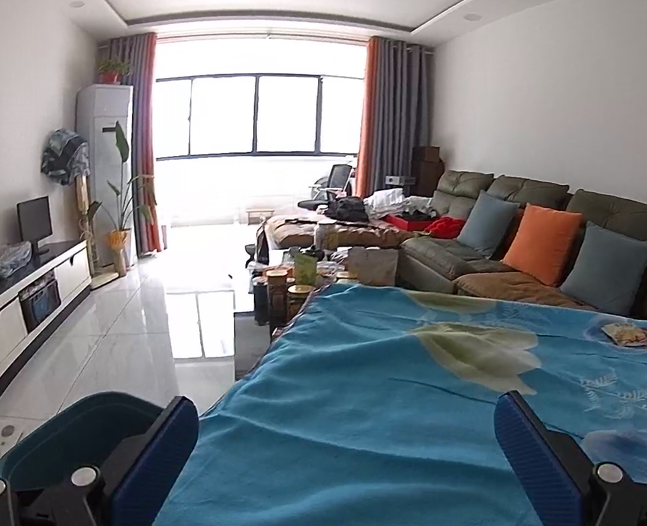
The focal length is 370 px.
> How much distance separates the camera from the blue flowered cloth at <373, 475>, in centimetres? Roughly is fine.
19 cm
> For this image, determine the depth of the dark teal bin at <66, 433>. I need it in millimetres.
286 mm
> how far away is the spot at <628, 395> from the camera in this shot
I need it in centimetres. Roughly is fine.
24 cm
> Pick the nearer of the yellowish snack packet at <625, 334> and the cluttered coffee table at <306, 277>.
the yellowish snack packet
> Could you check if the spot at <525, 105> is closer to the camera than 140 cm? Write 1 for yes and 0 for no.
0
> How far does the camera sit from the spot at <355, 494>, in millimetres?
174 mm
